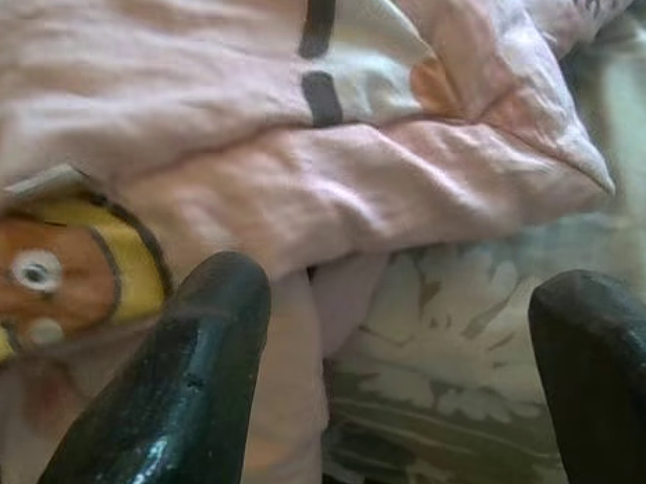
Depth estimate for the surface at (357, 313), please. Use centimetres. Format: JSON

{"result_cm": 22.2}

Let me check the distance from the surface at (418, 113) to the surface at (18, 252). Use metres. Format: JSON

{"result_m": 0.135}

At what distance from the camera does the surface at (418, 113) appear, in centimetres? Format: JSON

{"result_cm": 19.3}

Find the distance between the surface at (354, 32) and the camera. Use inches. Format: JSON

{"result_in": 7.8}

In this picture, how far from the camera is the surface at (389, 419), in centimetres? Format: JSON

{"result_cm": 27.9}

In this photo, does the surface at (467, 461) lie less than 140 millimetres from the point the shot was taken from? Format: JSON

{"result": false}

